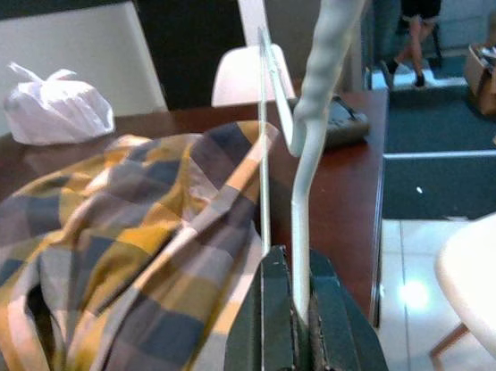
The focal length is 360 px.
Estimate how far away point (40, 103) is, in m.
0.80
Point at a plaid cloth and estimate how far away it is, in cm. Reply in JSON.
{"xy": [116, 263], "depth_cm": 26.9}
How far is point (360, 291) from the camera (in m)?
0.28
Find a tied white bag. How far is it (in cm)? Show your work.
Location: (51, 111)
Edges: (5, 101), (113, 115)
Size in pixels = √((113 − 5)² + (115 − 101)²) = 109 px
Physical size ≈ 24.3 cm
Distance = focal length × physical size / size in pixels = 360 × 24.3 / 109 = 80.3 cm
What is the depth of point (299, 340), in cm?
7.5
